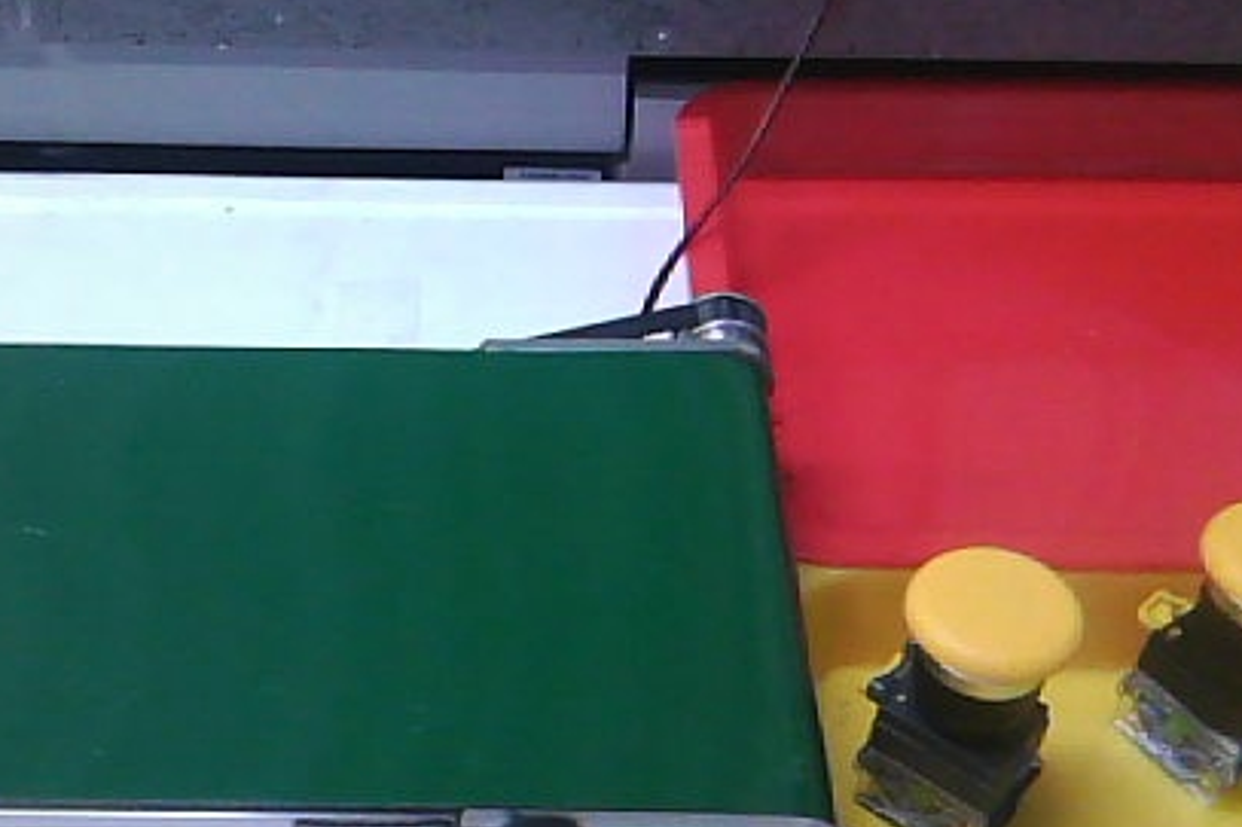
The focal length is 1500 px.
(1) Which one is closer up, the yellow button seen at (987, 611) or the red plastic tray?
Solution: the yellow button
(2) Would the yellow button seen at (987, 611) make it through a 3 inches-wide passage?
Solution: yep
